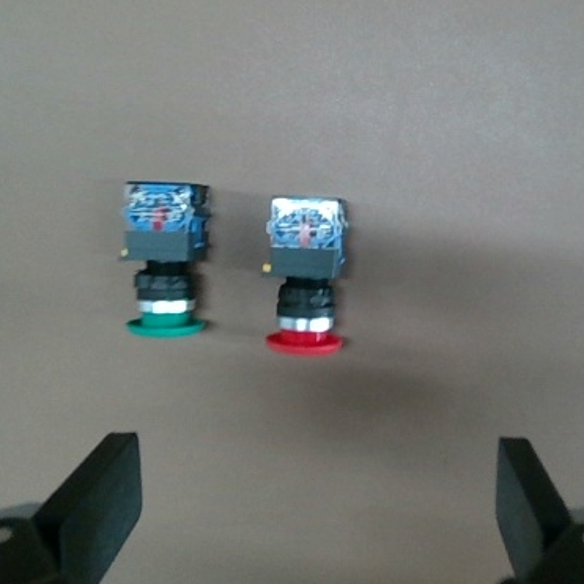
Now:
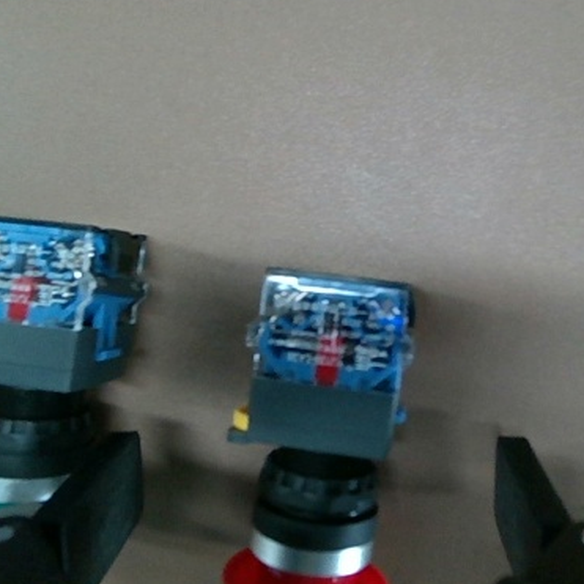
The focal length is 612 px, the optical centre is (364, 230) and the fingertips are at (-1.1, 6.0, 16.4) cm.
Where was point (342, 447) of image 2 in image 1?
[313, 274]
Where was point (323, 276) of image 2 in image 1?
[299, 197]
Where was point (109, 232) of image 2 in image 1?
[193, 185]
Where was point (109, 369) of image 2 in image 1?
[199, 252]
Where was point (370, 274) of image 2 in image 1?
[323, 195]
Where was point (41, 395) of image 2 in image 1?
[171, 264]
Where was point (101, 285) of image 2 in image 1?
[194, 211]
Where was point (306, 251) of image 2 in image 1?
[291, 187]
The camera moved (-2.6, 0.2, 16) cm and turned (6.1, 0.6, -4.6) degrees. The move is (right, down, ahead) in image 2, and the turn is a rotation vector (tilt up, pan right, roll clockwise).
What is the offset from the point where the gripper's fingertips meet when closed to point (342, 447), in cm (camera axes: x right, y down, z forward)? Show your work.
Match in image 1: (313, 274)
Lens distortion: small
Corrected for the turn = (313, 274) rotated by (-6.1, -0.6, 4.6) degrees = (300, 336)
Disparity in y = 336 − 447 = -111 px
Pixels from centre = 336 − 230 = 106 px
Depth = (focal length × move down − pixels from centre × move ahead) ÷ disparity = (612 × 0.2 − 106 × 16) ÷ (-111) = (122.4 − 1696) ÷ (-111) = -1573.6 ÷ (-111) = 14.2 cm
Right of the camera = (x − centre x) × depth ÷ focal length = (342 − 364) × 14.2 ÷ 612 = -0.5 cm
Down from the camera = (y − centre y) × depth ÷ focal length = (447 − 230) × 14.2 ÷ 612 = 5.0 cm
Offset = (right, down, depth) − fingertips = (-0.5, 5.0, 14.2) − (-1.1, 6.0, 16.4) = (0.6, -1.0, -2.2) cm
If I closed now, would that point be between the fingertips? maybe
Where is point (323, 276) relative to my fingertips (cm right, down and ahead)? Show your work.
Match in image 1: (299, 197)
Lens distortion: small
Corrected for the turn = (299, 197) rotated by (-6.1, -0.6, 4.6) degrees = (293, 257)
Disparity in x = 293 − 323 = -30 px
Pixels from centre = 293 − 364 = -71 px
Depth = (focal length × move right − pixels from centre × move ahead) ÷ disparity = (612 × (-2.6) − (-71) × 16) ÷ (-30) = (-1591.2 − (-1136)) ÷ (-30) = -455.2 ÷ (-30) = 15.2 cm
Right of the camera = (x − centre x) × depth ÷ focal length = (323 − 364) × 15.2 ÷ 612 = -1.0 cm
Down from the camera = (y − centre y) × depth ÷ focal length = (276 − 230) × 15.2 ÷ 612 = 1.1 cm
Offset = (right, down, depth) − fingertips = (-1.0, 1.1, 15.2) − (-1.1, 6.0, 16.4) = (0.1, -4.9, -1.2) cm
If I closed now, would that point be between the fingertips? no
